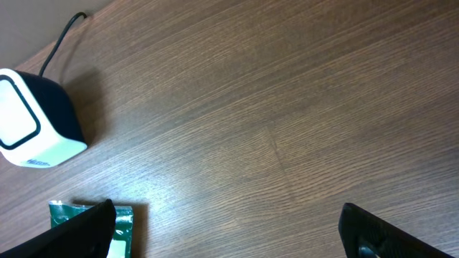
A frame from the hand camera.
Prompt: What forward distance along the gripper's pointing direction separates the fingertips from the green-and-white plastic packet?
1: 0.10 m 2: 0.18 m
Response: 2

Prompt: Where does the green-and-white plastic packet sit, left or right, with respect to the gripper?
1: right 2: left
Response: 2

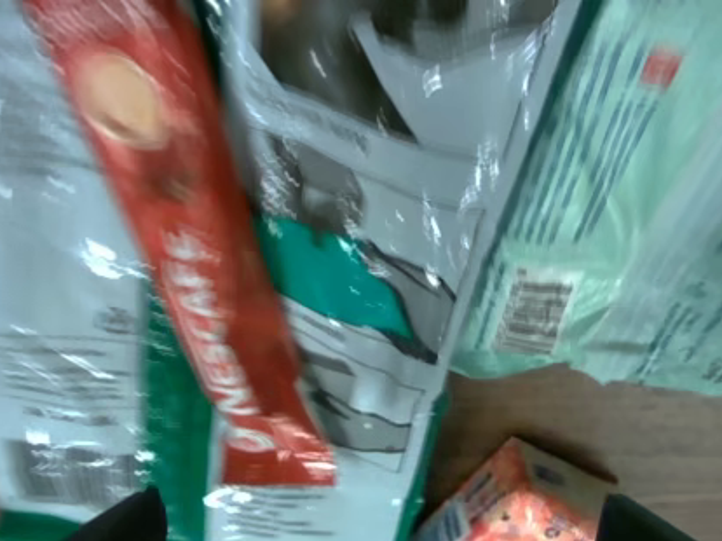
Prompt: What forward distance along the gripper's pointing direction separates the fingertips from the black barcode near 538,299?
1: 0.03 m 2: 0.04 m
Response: 2

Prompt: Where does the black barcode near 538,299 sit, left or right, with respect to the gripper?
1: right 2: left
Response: 1

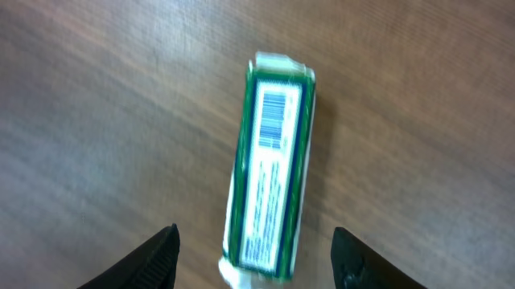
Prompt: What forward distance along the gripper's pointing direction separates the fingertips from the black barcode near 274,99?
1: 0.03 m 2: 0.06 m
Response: 1

